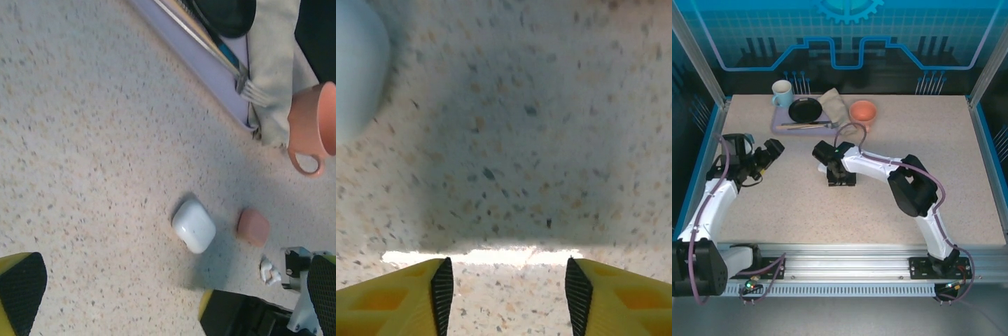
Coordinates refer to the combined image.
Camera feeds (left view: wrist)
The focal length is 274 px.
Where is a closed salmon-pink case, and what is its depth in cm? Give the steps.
Pixel: (254, 227)
Edge pixels: (248, 242), (259, 211)
Apparent size = √((259 - 248)² + (242 - 211)²) = 33 px
Physical size ≈ 4.6 cm
Depth = focal length × physical size / apparent size = 274 × 4.6 / 33 = 38.2 cm
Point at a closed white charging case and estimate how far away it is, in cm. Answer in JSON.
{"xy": [193, 225], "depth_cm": 30.1}
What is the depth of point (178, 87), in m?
0.313
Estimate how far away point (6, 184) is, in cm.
19.9
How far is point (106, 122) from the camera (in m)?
0.253
